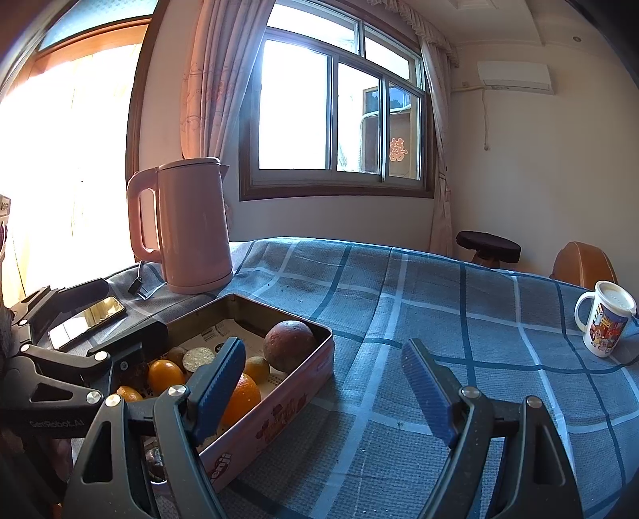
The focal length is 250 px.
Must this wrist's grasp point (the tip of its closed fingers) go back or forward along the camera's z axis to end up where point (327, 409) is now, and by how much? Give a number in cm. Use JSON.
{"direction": "forward", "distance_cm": 5.8}

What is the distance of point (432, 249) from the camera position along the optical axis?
2252mm

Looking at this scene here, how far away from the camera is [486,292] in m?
0.331

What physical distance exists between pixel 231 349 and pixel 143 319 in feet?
0.903

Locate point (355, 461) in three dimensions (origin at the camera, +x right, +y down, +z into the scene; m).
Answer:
(0.024, 0.134, 0.137)

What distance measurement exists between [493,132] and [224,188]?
2.405 metres

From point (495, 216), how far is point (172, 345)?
256.5cm

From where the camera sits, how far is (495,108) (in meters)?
1.511

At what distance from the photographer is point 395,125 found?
1.751 meters

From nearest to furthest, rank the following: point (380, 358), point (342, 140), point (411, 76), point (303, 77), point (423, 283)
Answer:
point (380, 358) < point (423, 283) < point (303, 77) < point (342, 140) < point (411, 76)

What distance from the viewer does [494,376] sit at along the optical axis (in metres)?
0.203

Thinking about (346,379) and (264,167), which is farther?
(264,167)

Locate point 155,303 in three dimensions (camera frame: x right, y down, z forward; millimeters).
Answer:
(-274, 46, 336)

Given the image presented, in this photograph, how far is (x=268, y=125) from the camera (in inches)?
44.67

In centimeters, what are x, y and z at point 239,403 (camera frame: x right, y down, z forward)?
(-6.1, 9.3, 15.4)

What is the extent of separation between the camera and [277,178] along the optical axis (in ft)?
4.050

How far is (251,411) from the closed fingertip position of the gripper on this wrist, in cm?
6.7

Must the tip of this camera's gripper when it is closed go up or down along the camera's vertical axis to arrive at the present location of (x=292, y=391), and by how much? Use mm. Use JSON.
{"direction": "down", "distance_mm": 50}

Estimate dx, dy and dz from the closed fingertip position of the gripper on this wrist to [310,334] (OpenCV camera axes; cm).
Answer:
(-1.2, 1.8, 9.1)

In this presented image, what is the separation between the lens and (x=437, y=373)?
0.081m

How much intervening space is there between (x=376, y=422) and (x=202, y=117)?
111.9 centimetres

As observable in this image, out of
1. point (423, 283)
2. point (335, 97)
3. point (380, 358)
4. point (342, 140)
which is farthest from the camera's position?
point (342, 140)

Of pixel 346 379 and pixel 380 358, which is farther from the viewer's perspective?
pixel 380 358

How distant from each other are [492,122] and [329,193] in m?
1.907

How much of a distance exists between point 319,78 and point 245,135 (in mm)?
705

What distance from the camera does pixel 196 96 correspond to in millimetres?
722

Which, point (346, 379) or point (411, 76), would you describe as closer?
point (346, 379)
